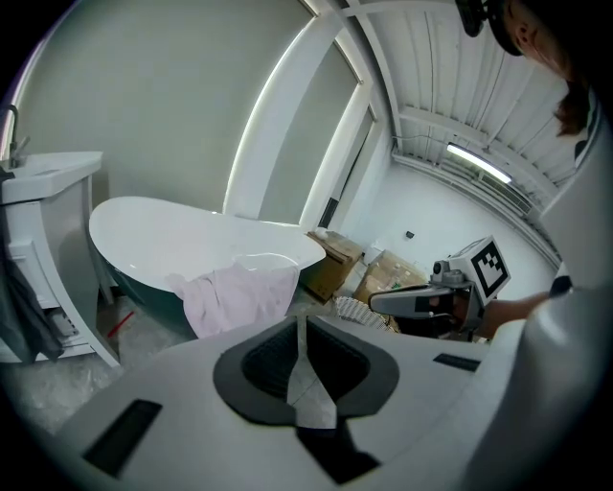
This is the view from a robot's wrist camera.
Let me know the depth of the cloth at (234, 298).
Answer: Somewhere near 27.5 cm.
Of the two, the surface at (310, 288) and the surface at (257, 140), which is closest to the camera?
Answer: It's the surface at (257, 140).
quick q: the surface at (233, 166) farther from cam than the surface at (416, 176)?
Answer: no
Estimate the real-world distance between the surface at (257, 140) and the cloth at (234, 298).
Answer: Best guess: 95.4 cm.
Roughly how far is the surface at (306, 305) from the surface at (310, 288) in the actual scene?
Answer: roughly 17.4 cm
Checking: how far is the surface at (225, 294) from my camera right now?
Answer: Around 26.4 cm.
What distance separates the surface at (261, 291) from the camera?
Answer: That's 34.8 cm.
